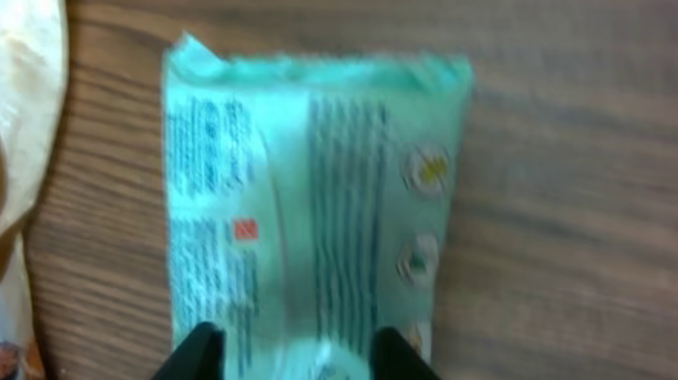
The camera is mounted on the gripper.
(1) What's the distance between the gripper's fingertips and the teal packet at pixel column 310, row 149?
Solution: That's about 4.4 centimetres.
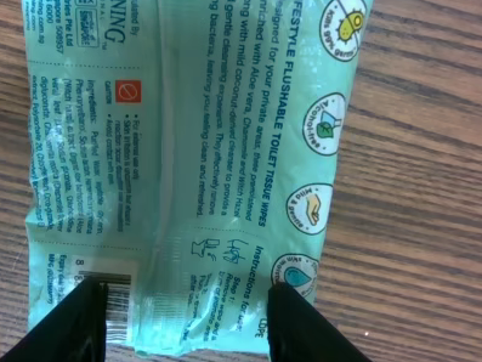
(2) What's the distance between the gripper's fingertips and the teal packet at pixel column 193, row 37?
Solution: That's about 6.1 centimetres.
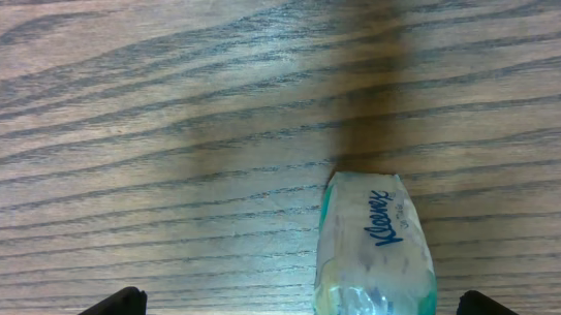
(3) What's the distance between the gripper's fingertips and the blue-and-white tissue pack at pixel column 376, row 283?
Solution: That's about 3.0 centimetres.
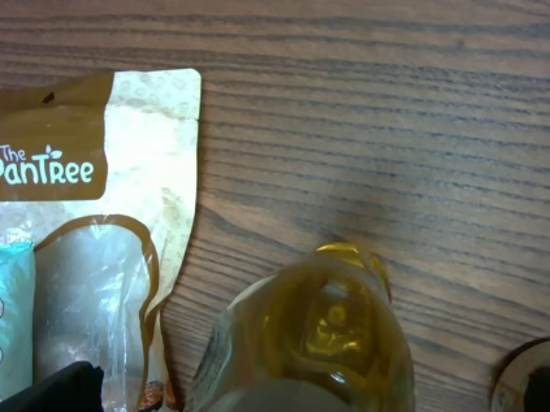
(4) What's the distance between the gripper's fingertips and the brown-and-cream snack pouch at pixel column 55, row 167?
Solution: That's about 18.0 centimetres.
